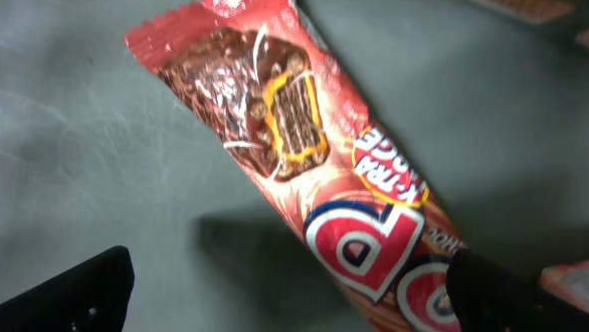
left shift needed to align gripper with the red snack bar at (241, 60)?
yes

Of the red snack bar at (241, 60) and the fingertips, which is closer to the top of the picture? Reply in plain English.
The red snack bar at (241, 60) is closer to the top edge than the fingertips.

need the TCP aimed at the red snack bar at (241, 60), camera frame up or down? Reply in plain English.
That's a move up.

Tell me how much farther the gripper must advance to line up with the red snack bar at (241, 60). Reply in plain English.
About 2.6 centimeters.

